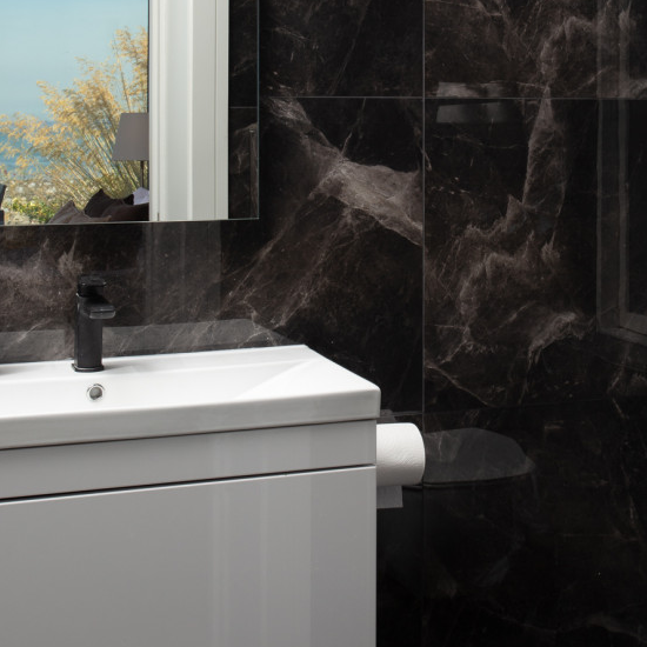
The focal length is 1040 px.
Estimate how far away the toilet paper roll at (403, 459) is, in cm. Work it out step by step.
Endpoints: (400, 423), (400, 486)
Physical size ≈ 13.1 cm
Size in pixels = 486 - 423 = 63 px
Depth = focal length × physical size / size in pixels = 1040 × 13.1 / 63 = 216.3 cm
